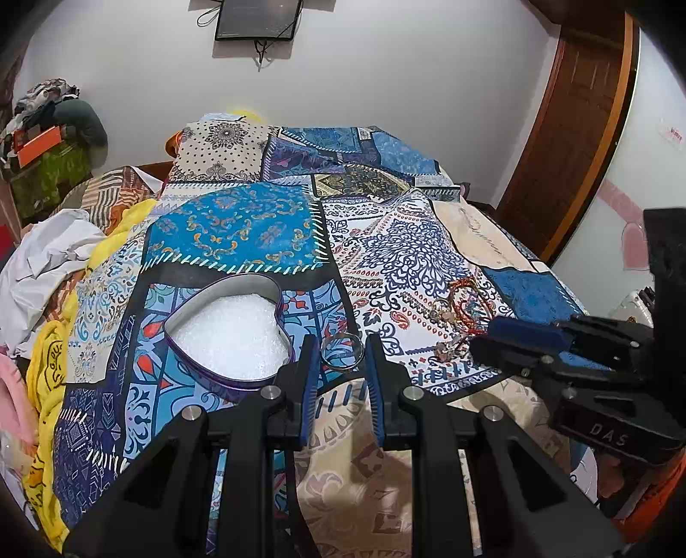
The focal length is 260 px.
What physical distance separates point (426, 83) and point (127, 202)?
1.669 metres

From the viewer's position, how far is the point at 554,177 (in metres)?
1.361

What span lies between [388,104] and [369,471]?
1.681 m

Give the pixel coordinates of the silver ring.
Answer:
[342, 350]

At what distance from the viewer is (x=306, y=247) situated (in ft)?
0.991

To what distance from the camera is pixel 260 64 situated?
38.61 inches

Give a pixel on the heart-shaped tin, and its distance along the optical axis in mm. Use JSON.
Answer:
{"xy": [227, 339], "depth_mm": 175}

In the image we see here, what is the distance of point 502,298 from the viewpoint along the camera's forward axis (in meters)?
0.241

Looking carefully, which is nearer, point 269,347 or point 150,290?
point 269,347

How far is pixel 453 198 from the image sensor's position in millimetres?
632

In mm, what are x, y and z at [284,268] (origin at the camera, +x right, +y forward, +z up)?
(-63, 280, 10)

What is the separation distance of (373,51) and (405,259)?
1.472 m

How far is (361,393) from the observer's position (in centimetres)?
14.8

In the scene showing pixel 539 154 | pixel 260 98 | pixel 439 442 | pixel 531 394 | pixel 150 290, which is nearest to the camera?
pixel 439 442

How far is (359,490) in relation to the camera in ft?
0.355

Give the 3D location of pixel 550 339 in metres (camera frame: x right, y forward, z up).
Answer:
(0.126, 0.120, -0.038)

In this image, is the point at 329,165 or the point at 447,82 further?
the point at 447,82

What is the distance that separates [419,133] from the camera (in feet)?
4.931

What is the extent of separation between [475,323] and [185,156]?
2.119 ft
